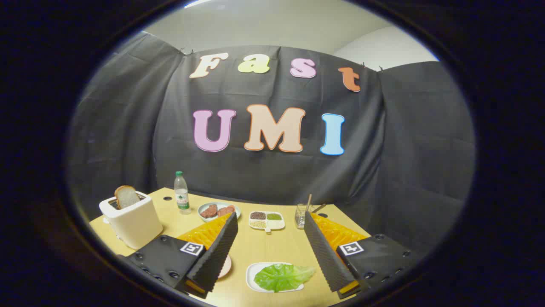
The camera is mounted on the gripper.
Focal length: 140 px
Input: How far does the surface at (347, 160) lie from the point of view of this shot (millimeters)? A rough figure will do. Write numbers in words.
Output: nine hundred eight millimetres
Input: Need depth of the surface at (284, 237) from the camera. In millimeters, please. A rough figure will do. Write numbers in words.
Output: four hundred seventy-two millimetres
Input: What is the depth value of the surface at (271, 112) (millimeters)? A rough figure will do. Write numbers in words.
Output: eight hundred seventy-two millimetres
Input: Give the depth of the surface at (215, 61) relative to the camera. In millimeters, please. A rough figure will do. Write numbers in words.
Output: seven hundred eighty-seven millimetres
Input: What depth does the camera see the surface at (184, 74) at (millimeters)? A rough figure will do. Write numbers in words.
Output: seven hundred sixty-four millimetres
